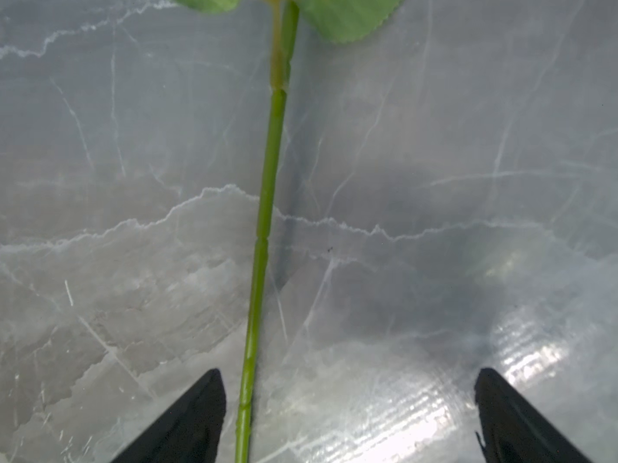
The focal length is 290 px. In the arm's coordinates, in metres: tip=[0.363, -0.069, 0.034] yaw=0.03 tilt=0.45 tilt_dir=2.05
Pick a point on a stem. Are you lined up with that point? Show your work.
Stem: pixel (284, 46)
Spot straight below the gripper: (358, 348)
Offset right in the image ≈ -0.028 m
Offset up in the image ≈ 0.110 m
Image right, in the arm's axes = (cos(yaw), sin(yaw)) = (cos(0.03), sin(0.03)) = (1.000, 0.030)
Image up, in the arm's axes = (-sin(yaw), cos(yaw)) = (-0.030, 1.000)
Move = offset right * image right + offset up * image up = -0.028 * (1.000, 0.030) + 0.110 * (-0.030, 1.000) = (-0.031, 0.109) m
New position = tip + move = (0.363, -0.069) + (-0.031, 0.109) = (0.332, 0.040) m
Distance to move = sqrt((-0.031)^2 + 0.109^2) = 0.113 m
Lined up (within 0.02 m)? 0.113 >= 0.02, so no
